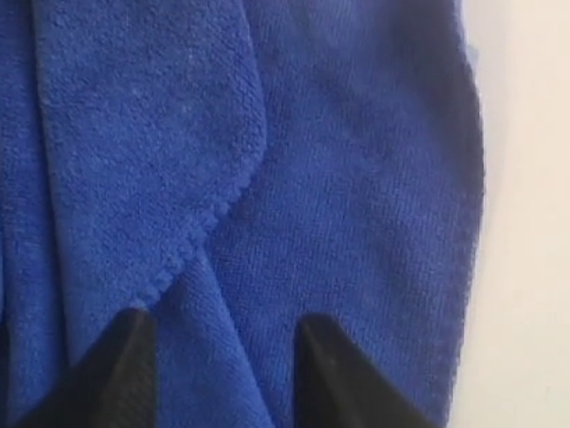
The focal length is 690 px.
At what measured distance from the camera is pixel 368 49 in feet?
0.617

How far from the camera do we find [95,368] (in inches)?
3.65

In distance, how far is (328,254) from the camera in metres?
0.186

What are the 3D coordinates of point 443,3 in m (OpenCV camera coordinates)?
(0.042, -0.056, 0.186)

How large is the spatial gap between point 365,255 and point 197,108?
6.0 centimetres

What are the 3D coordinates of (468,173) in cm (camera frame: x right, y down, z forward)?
(4.7, -1.1, 18.2)

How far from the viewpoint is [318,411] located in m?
0.098

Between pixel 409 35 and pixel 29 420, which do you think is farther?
pixel 409 35

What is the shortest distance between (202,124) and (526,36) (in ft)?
0.286

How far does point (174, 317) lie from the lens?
181mm

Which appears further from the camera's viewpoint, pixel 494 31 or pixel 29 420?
pixel 494 31

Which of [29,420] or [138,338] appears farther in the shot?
[138,338]

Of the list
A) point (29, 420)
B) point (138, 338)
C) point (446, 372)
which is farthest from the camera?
point (446, 372)

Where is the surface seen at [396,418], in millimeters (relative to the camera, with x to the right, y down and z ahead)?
(13, 25, 86)

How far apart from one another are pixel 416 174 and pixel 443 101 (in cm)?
2.1

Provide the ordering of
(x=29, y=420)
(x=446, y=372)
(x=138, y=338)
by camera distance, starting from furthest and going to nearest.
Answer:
(x=446, y=372), (x=138, y=338), (x=29, y=420)

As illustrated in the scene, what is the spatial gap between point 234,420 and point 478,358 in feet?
0.207

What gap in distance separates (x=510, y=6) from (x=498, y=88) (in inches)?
0.87

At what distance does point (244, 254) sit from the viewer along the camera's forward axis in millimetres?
187

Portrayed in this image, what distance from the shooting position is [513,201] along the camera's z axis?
0.596ft

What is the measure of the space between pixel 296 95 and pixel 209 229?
1.76 inches

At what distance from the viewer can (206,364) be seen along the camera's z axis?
7.04 inches

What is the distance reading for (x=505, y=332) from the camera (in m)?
0.180
